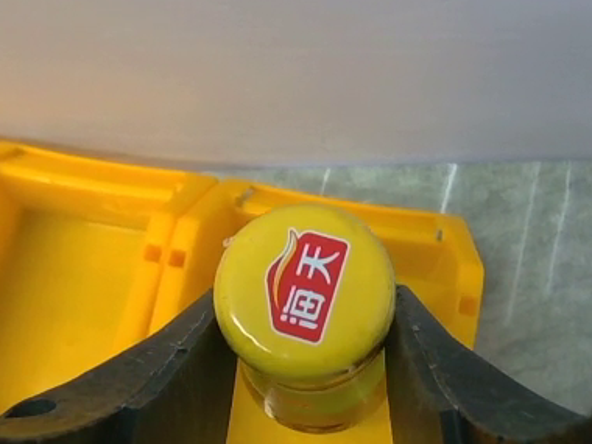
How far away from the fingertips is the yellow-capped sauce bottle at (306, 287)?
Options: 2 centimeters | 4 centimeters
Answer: 4 centimeters
